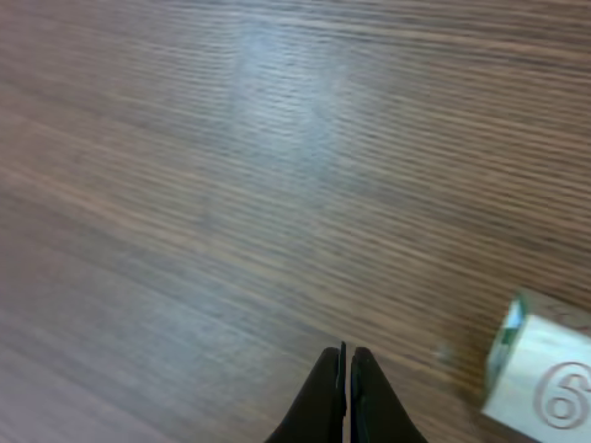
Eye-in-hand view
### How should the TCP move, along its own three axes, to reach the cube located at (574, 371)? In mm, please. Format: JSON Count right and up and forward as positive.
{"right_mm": 54, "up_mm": -1, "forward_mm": -1}

